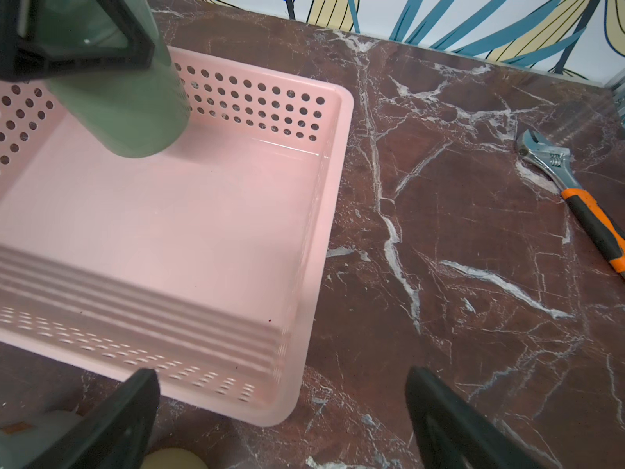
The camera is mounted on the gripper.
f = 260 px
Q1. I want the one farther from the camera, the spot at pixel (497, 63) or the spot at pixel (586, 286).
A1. The spot at pixel (497, 63).

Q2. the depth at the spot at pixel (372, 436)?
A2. 22.2 centimeters.

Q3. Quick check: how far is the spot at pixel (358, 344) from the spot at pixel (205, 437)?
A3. 14.4 centimeters.

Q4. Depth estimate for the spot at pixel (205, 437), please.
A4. 20.1 centimeters.

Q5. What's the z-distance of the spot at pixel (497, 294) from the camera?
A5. 28.8 centimeters.

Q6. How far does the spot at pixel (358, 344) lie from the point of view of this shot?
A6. 24.6 centimeters.

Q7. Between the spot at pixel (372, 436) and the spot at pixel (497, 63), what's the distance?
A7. 51.9 centimeters.

